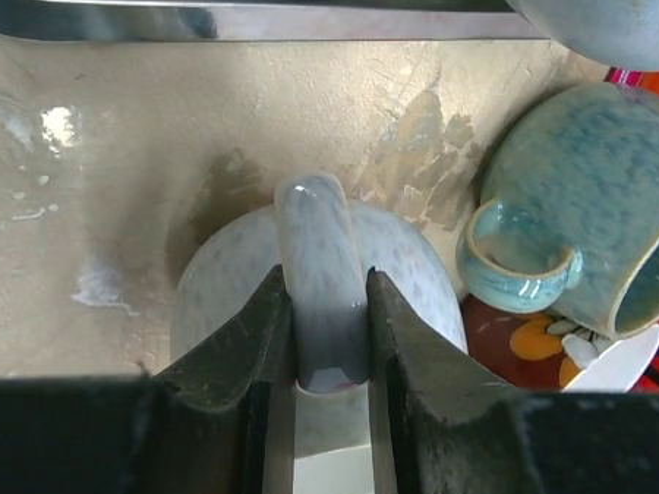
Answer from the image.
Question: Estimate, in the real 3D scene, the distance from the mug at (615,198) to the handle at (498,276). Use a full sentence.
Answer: In the real scene, the mug at (615,198) and the handle at (498,276) are separated by 5.7 centimeters, point to point.

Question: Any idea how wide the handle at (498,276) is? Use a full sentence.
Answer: The real-world width of the handle at (498,276) is close to 4.4 centimeters.

